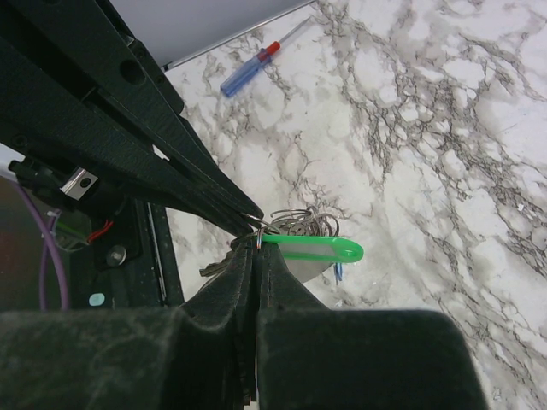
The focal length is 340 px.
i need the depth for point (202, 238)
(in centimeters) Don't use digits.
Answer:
forty-four centimetres
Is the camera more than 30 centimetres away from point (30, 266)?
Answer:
yes
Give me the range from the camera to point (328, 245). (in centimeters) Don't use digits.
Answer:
fourteen centimetres
